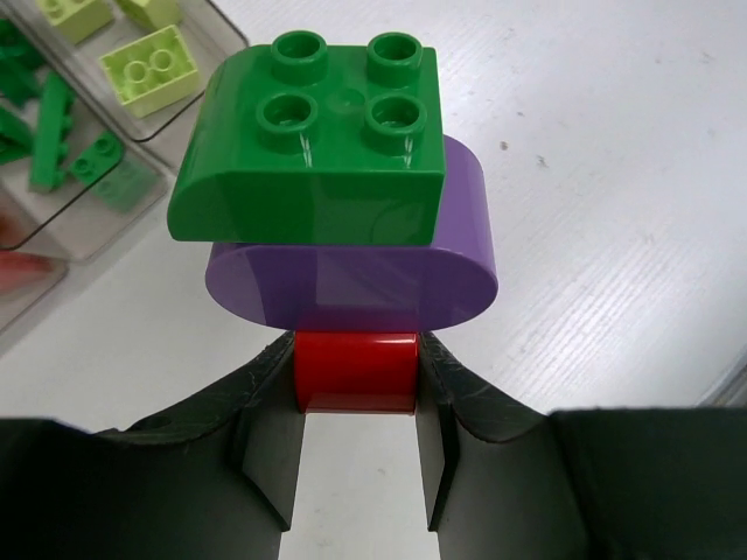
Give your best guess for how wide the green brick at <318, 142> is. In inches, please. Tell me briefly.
Best guess: 1.7 inches.
